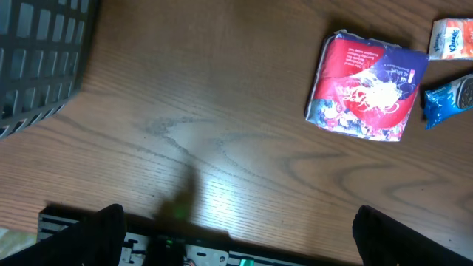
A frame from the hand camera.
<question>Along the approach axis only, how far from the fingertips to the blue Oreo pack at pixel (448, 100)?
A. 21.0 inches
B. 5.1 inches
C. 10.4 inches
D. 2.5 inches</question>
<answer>C</answer>
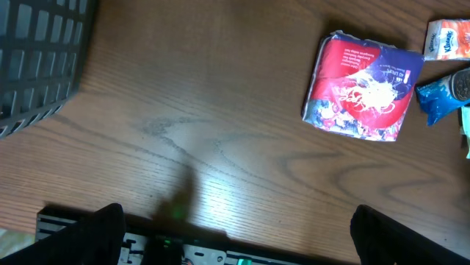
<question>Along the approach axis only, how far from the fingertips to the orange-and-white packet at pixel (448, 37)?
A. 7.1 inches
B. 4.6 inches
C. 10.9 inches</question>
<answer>C</answer>
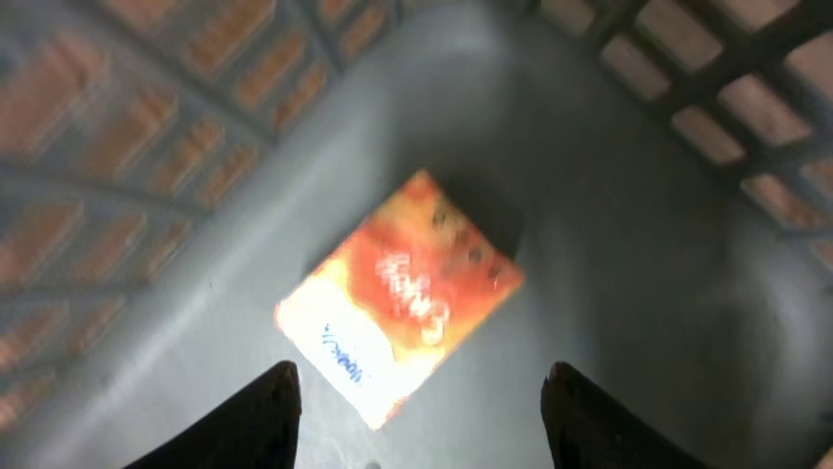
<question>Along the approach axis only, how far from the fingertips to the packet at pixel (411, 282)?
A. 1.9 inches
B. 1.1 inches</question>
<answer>A</answer>
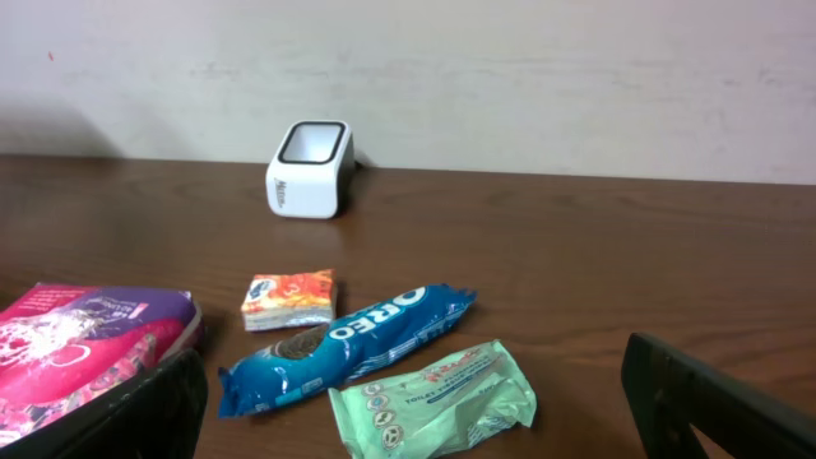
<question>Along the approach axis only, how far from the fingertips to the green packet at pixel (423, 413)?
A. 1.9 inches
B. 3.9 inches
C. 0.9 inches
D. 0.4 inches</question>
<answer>B</answer>
